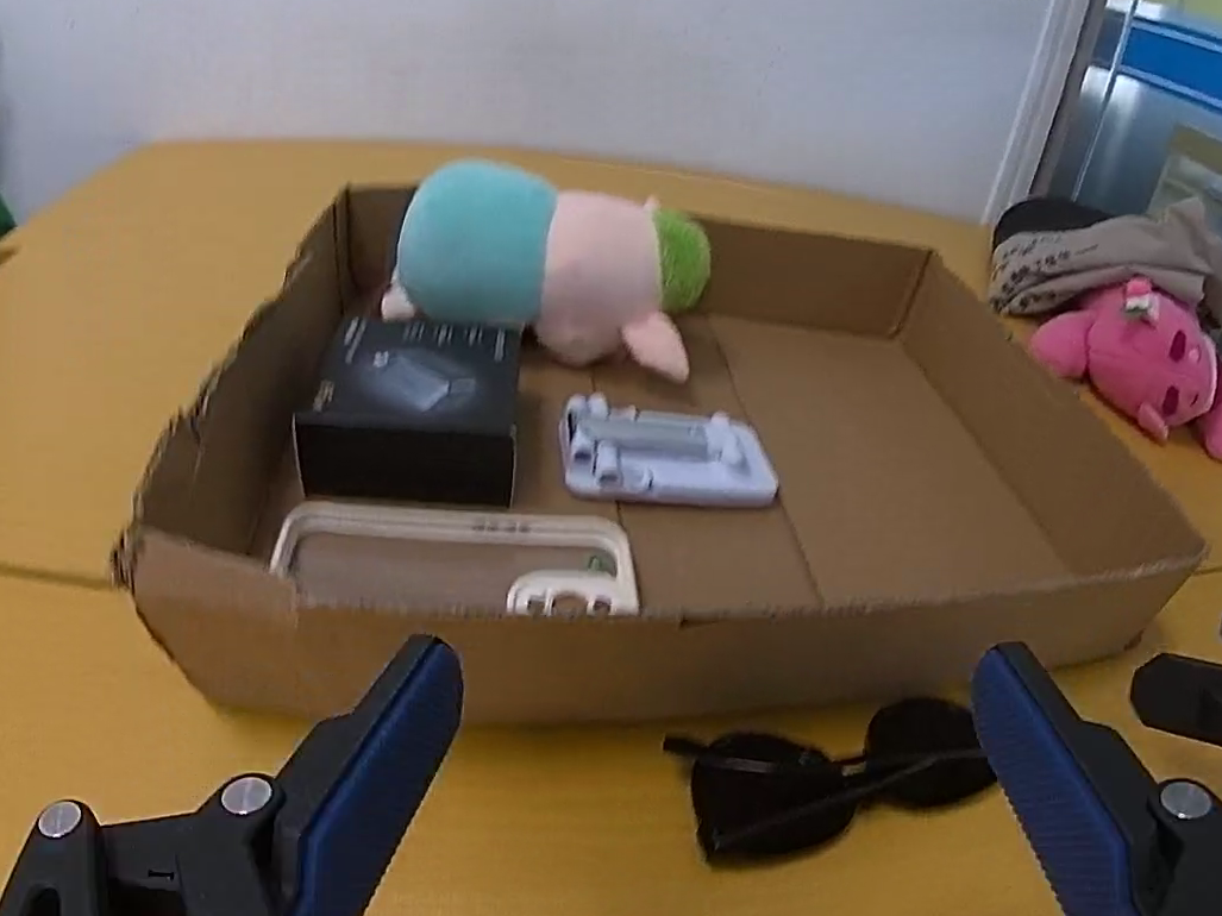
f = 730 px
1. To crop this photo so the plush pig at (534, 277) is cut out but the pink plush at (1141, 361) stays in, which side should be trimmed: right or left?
left
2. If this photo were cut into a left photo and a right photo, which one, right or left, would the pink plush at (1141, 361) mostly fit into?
right
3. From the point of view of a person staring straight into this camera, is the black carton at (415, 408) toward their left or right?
right
